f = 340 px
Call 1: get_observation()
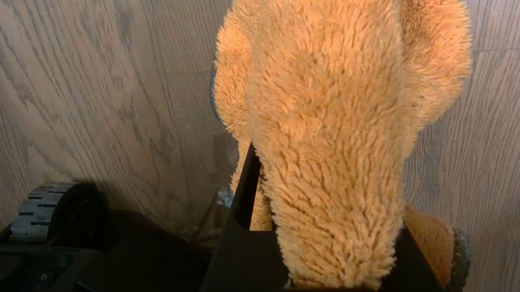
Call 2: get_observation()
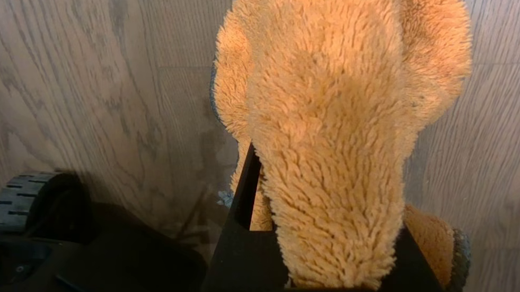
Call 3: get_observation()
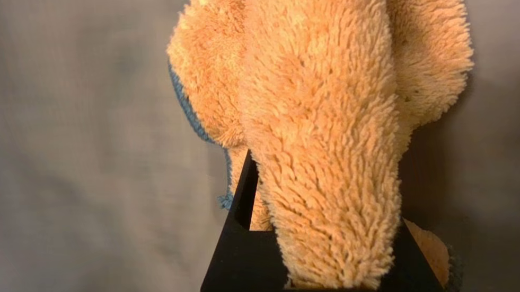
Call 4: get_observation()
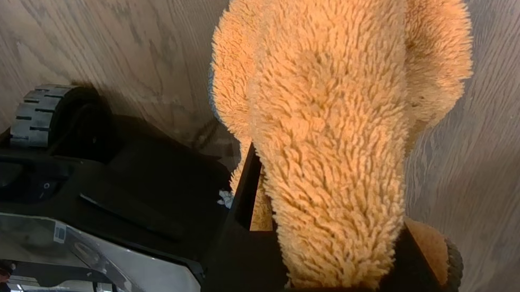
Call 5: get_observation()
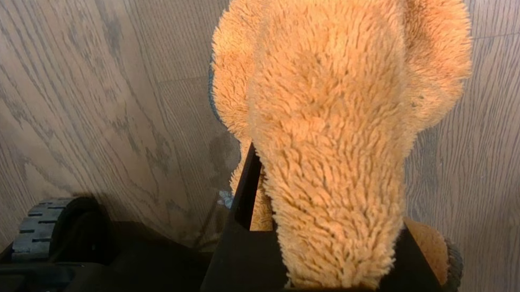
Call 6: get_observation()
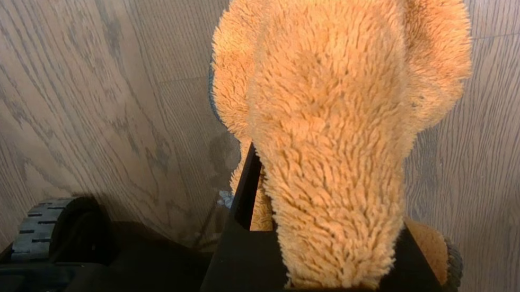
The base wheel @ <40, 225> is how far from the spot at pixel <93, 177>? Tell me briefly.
They're about 10.2 cm apart.
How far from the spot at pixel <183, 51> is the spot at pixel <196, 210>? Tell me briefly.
Around 25.4 cm, point to point.
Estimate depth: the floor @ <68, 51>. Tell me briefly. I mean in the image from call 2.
Approximately 46.2 cm.
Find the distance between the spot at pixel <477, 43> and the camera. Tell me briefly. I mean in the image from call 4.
The spot at pixel <477, 43> sits about 39.5 cm away.
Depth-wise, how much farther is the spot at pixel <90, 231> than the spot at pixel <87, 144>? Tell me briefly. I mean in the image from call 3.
The spot at pixel <90, 231> is farther by 5.3 cm.
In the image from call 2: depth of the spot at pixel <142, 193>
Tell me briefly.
I'd estimate 55.4 cm.
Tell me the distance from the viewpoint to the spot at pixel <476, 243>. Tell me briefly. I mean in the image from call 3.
That's 11.1 cm.
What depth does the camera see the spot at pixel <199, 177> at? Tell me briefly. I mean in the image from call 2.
About 53.3 cm.
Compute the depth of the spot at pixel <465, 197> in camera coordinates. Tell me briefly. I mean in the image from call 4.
58.3 cm from the camera.
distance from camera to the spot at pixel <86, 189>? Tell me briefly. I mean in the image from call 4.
Roughly 35.9 cm.
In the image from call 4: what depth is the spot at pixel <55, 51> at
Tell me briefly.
It's about 48.9 cm away.
